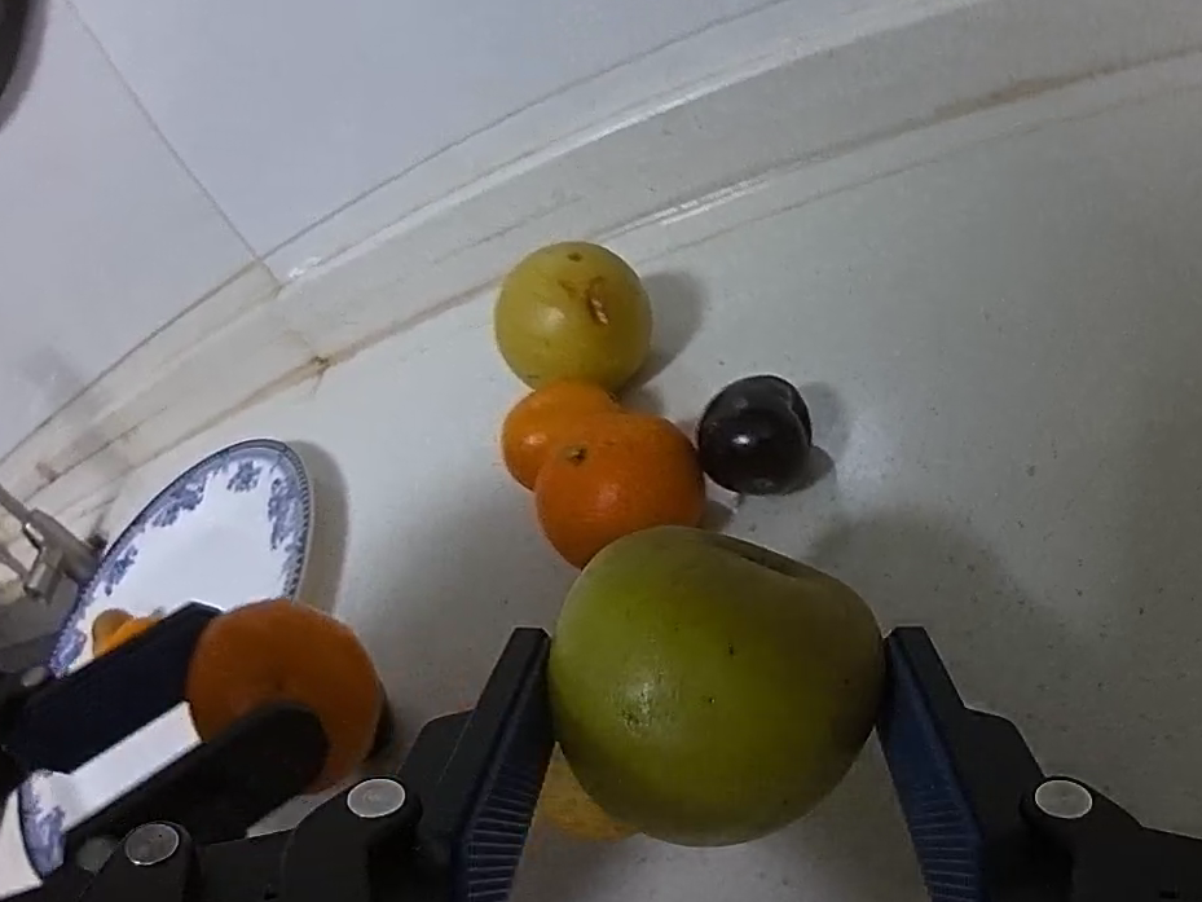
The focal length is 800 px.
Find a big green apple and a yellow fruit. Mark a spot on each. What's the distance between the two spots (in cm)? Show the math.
Big green apple: at (716, 676), depth ~ 9.2 cm
Yellow fruit: at (572, 303), depth ~ 21.9 cm
Gap in the image plane ~ 7.6 cm
Depth gap = 21.9 - 9.2 = 12.7 cm
Distance = sqrt(gap in the image plane**2 + depth gap**2) = sqrt(7.6**2 + 12.7**2) = 14.8 cm
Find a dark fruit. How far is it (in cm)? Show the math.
Position in the image: (758, 425)
Edge pixels: (754, 377), (754, 495)
Size in pixels = 495 - 377 = 118 px
Real size ~ 2.7 cm
Distance from the camera = focal length * real size / size in pixels = 800 * 2.7 / 118 = 18.3 cm
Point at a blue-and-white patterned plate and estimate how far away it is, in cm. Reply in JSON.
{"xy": [227, 531], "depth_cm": 29.2}
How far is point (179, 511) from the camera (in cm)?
32.0
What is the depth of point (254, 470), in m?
0.303
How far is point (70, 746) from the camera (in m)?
0.112
